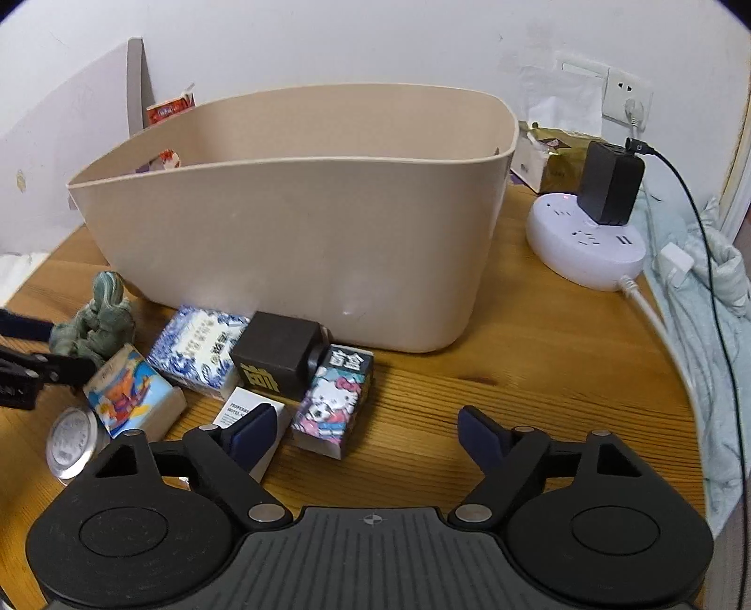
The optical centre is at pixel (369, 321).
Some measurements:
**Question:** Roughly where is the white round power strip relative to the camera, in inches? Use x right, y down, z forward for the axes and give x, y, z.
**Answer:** (6.4, -2.2, 8.6)

